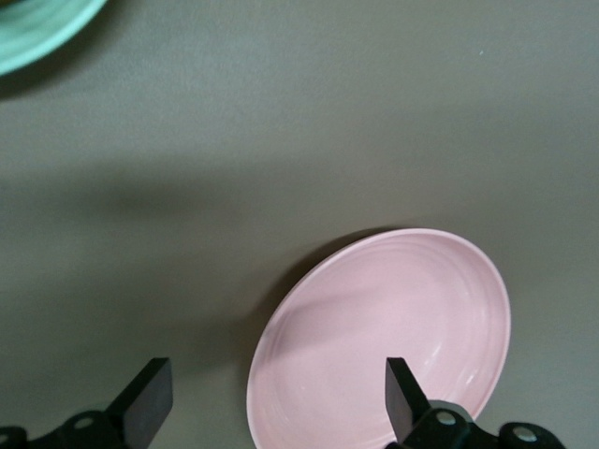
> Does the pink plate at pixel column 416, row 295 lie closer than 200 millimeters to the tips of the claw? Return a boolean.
true
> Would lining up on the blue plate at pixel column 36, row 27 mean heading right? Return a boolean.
false
